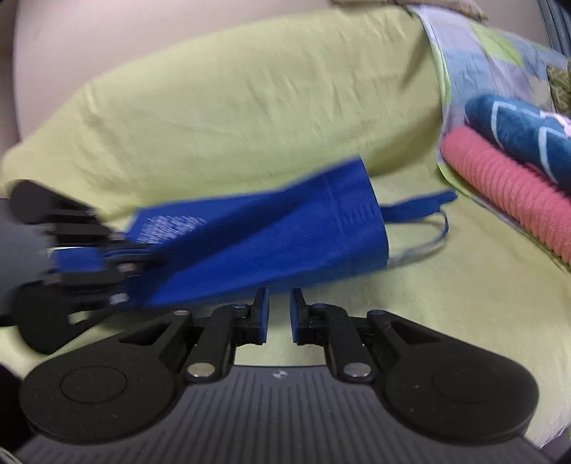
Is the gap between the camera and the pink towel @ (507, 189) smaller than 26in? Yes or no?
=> Yes.
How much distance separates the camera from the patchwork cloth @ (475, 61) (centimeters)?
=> 35.5cm.
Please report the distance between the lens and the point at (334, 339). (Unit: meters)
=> 0.071m.
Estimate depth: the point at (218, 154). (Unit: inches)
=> 21.8in.
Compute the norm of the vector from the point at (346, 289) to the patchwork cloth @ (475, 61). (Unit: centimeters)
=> 54.7cm.
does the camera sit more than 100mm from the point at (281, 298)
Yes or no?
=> Yes.
